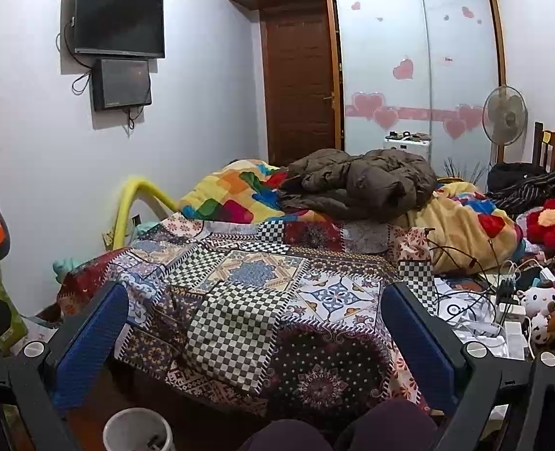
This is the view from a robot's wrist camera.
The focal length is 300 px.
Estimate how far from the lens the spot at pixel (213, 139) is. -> 2.45 m
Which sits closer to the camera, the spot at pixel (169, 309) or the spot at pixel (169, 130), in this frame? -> the spot at pixel (169, 309)
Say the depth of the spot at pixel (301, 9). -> 2.63 m
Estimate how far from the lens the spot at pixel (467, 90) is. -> 1.98 m
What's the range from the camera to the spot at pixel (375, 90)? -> 2.24 m
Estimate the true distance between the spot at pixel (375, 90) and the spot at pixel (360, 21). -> 0.62 m
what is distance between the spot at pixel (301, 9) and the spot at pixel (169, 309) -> 3.23 m
